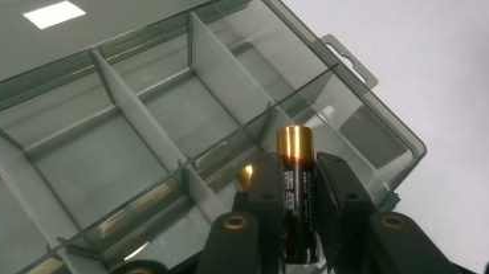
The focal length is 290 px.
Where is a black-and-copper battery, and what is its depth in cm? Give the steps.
Location: (294, 139)
Edge pixels: (294, 126), (301, 262)
Size in pixels = sqrt((301 - 294)^2 + (262 - 126)^2) = 136 px
Real size ≈ 4.4 cm
Distance = focal length * real size / size in pixels = 290 * 4.4 / 136 = 9.4 cm
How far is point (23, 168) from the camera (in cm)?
11.5
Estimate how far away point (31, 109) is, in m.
0.142
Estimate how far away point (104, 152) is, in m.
0.143
